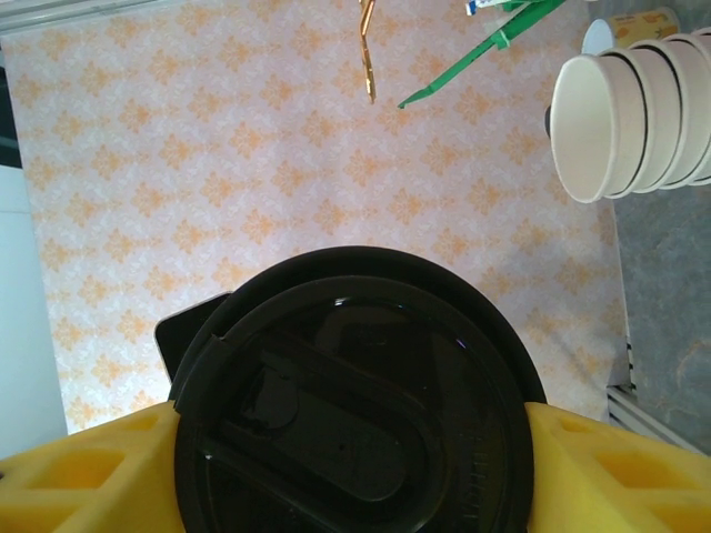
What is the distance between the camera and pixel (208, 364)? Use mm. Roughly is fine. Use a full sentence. Looking through the camera, pixel (208, 364) is about 83 millimetres away.
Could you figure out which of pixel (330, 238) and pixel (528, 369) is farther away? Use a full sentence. Of pixel (330, 238) and pixel (528, 369), the one farther from the camera is pixel (330, 238).
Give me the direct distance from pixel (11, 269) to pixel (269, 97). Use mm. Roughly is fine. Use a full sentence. The straight-line distance between pixel (11, 269) and pixel (269, 97) is 917 millimetres.
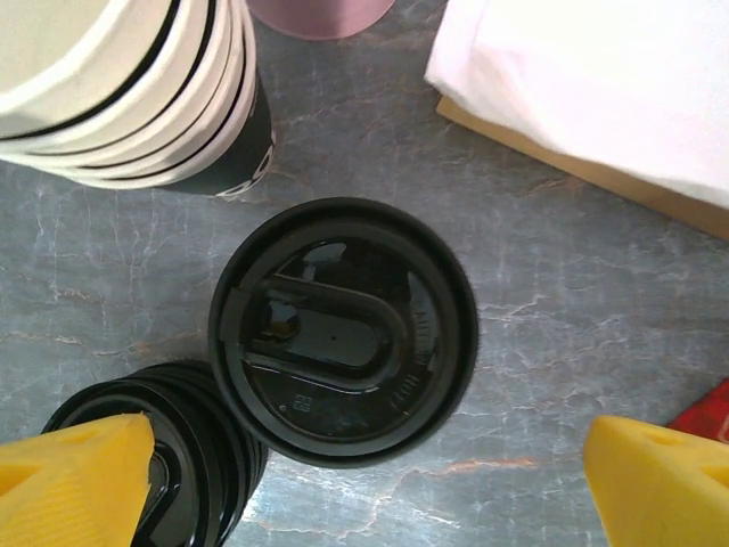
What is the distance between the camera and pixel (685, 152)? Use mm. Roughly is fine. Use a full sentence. Looking through the camera, pixel (685, 152) is about 194 millimetres away.
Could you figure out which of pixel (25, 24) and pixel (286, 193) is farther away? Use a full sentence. Of pixel (25, 24) and pixel (286, 193), the one farther from the camera is pixel (286, 193).
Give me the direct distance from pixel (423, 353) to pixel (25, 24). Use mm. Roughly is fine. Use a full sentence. The straight-line distance between pixel (423, 353) and pixel (25, 24) is 118 millimetres.
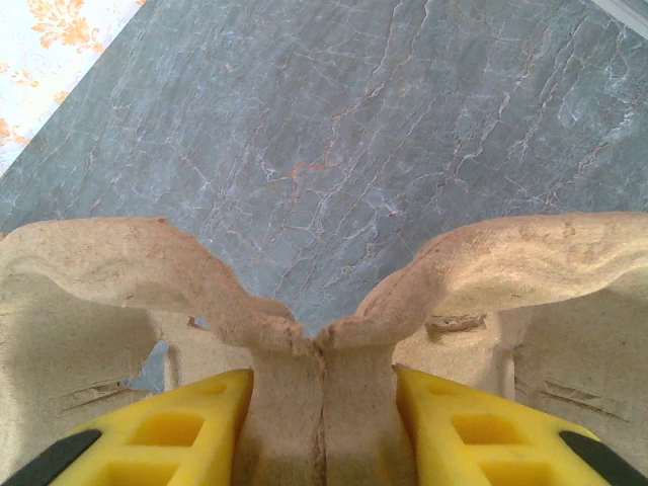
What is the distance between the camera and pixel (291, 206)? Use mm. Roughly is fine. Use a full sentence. Looking through the camera, pixel (291, 206) is about 294 millimetres away.
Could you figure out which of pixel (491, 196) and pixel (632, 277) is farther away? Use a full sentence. Of pixel (491, 196) and pixel (632, 277), the one farther from the camera is pixel (491, 196).
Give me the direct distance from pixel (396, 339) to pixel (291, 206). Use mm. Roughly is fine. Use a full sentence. The straight-line distance between pixel (396, 339) and pixel (291, 206) is 230 millimetres.
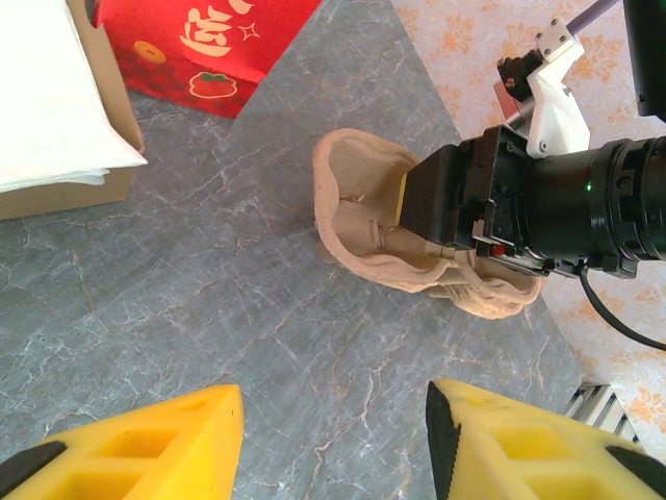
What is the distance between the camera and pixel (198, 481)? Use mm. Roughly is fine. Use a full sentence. Looking through the camera, pixel (198, 481) is about 70 millimetres away.
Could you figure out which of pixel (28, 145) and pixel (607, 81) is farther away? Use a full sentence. Of pixel (28, 145) and pixel (607, 81), the one farther from the camera is pixel (607, 81).
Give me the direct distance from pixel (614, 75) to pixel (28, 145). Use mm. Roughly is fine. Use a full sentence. The straight-line distance between pixel (614, 75) and pixel (28, 145) is 566 millimetres.
